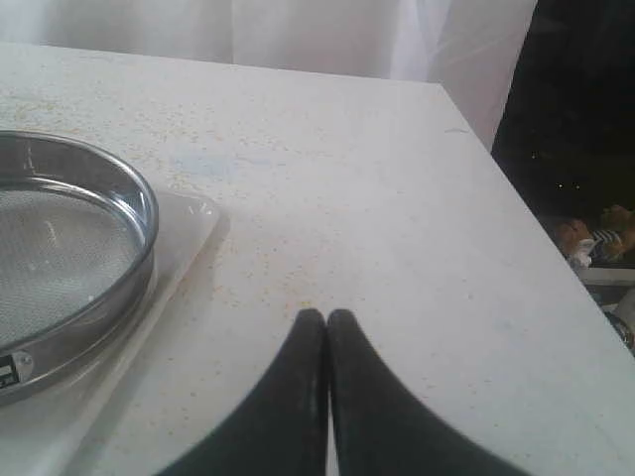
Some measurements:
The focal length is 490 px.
Work out how far the point at (x=629, y=420) is from the camera's viewpoint. Approximately 11.5 in
Find the depth of the point at (x=485, y=319). Approximately 13.7 in
Distance of the point at (x=628, y=177) from the lens? Approximately 80.7 in
Does the camera see the point at (x=454, y=205) from a shorter distance than the point at (x=217, y=397)? No
What depth would a depth sensor at the camera report for the point at (x=57, y=311)? Approximately 12.0 in
Under 30 in from the camera, the point at (x=225, y=120)? Yes
Work out how far the point at (x=454, y=205) is from the point at (x=628, y=177). Approximately 77.7 in
